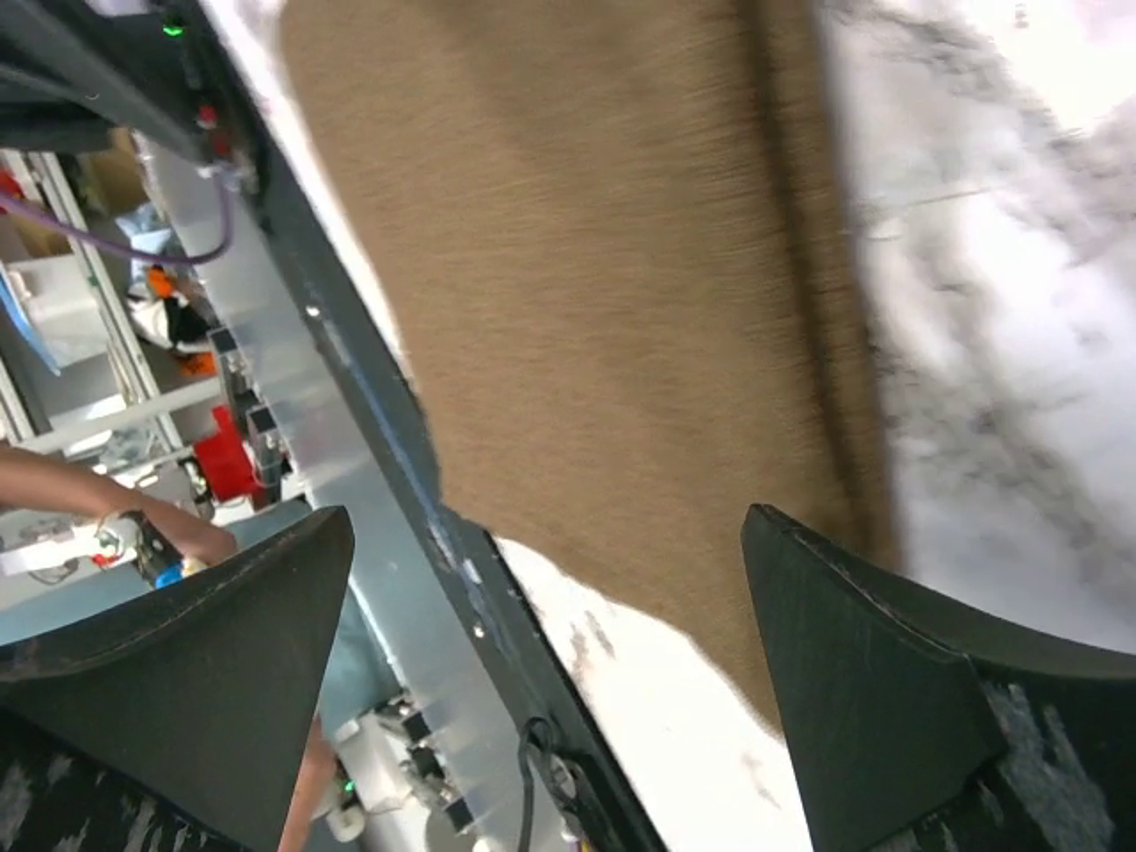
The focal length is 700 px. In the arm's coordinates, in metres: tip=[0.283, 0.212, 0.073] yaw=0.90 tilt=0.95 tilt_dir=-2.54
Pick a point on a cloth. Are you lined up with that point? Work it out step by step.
Cloth: at (590, 190)
Spot straight below the gripper: (710, 436)
Gap right in the image ≈ -0.050 m
Gap up in the image ≈ 0.048 m
Image right, in the arm's axes = (cos(yaw), sin(yaw)) = (cos(0.90), sin(0.90)) = (0.622, 0.783)
Image up, in the arm's axes = (-sin(yaw), cos(yaw)) = (-0.783, 0.622)
Move = gap right × image right + gap up × image up = -0.050 × (0.622, 0.783) + 0.048 × (-0.783, 0.622) = (-0.069, -0.009) m
Target = tip + move = (0.283, 0.212) + (-0.069, -0.009) = (0.214, 0.203) m
Length of the move = √((-0.069)² + (-0.009)²) = 0.070 m
Lined up (within 0.02 m)? 0.070 ≥ 0.02, so no
